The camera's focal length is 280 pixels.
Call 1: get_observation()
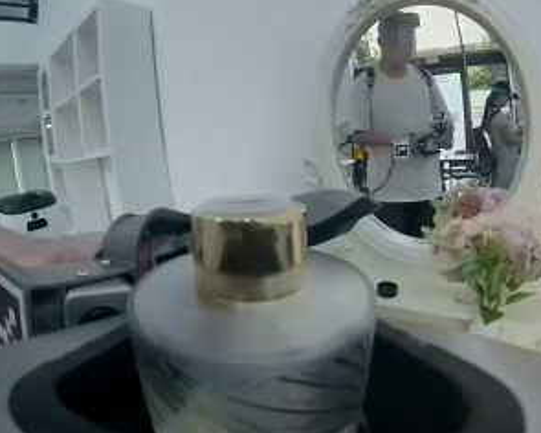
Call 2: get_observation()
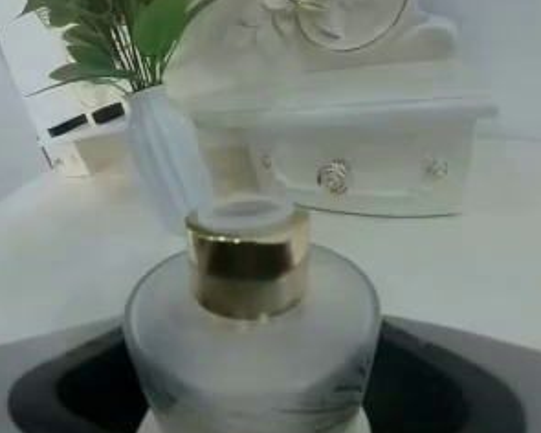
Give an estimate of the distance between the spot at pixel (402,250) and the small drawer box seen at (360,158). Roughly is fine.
6 cm.
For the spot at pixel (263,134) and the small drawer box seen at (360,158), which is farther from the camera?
The spot at pixel (263,134).
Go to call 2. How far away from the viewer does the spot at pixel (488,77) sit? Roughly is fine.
21 cm.
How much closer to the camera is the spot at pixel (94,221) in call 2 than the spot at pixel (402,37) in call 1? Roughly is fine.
24 cm.
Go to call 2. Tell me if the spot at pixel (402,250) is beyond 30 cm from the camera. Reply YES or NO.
NO.
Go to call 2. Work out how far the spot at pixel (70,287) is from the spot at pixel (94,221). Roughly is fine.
11 cm.
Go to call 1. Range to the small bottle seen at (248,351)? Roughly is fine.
6 cm.
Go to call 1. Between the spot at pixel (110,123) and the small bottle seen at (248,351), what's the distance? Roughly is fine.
107 cm.
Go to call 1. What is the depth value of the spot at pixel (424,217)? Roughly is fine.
67 cm.
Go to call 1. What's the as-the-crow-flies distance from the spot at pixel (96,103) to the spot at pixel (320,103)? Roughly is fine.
96 cm.
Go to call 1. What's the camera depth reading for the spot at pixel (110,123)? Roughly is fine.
88 cm.
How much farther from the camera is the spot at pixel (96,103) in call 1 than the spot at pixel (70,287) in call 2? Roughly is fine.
80 cm.
